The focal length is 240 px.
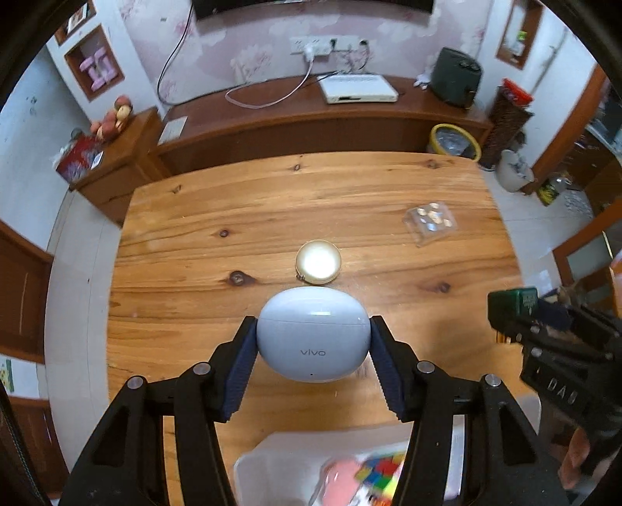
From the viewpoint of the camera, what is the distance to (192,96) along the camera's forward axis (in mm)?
939

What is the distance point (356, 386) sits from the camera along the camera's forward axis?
228mm

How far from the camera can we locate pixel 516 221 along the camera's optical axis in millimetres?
1017

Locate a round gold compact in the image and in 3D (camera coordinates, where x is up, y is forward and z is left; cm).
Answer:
(319, 262), at (-0.2, 26.4, -0.8)

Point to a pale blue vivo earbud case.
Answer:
[313,335]

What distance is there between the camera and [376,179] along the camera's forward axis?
0.327 m

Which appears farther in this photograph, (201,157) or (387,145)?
(387,145)

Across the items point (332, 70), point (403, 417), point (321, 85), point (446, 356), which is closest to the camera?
point (403, 417)

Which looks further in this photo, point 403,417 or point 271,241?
point 271,241

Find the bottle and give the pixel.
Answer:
(513, 306)

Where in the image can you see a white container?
(350, 467)

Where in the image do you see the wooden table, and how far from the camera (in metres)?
(194, 218), 0.312 metres

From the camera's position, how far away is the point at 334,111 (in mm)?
820

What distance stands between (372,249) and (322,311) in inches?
8.04

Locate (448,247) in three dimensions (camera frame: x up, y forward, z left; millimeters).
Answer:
(17, 285, -183)

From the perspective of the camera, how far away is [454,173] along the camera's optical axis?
1.100ft

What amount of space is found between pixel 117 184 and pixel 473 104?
1.882 meters

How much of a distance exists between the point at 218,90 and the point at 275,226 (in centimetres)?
116.2

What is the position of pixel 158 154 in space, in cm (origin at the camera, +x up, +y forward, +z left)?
(48.2, 84.4, 69.9)

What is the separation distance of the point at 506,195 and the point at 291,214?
1496 mm

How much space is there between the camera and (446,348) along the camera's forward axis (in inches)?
9.36

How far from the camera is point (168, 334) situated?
252 millimetres
